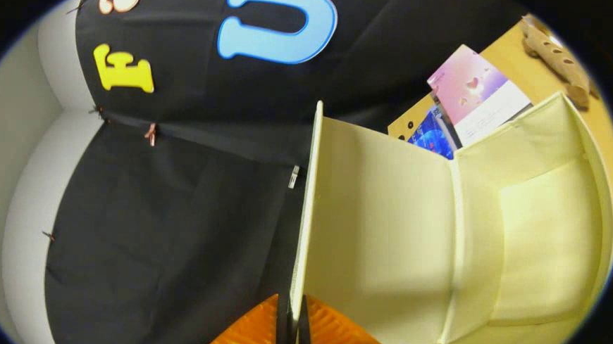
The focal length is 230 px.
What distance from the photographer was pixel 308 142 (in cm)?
96.3

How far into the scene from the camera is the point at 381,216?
198mm

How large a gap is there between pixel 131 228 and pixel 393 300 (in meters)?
0.911

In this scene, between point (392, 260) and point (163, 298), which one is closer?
point (392, 260)

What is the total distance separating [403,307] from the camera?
0.542 ft

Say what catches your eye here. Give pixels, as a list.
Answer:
- brown toy (558, 59)
- storage box (512, 235)
- table (604, 129)
- booklet (473, 91)

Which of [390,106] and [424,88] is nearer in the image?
[424,88]

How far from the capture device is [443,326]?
0.165 metres

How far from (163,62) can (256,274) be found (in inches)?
37.69

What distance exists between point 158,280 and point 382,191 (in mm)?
827

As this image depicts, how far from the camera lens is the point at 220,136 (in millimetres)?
933

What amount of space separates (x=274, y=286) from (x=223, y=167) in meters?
0.588

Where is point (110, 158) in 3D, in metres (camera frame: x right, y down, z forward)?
(-0.900, -0.113, 0.788)

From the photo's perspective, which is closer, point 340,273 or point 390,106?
point 340,273

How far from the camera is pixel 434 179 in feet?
0.779

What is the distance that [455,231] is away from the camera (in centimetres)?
21.9

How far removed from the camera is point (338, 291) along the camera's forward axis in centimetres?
15.9

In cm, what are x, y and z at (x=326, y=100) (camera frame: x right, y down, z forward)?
(7.0, -28.3, 75.5)
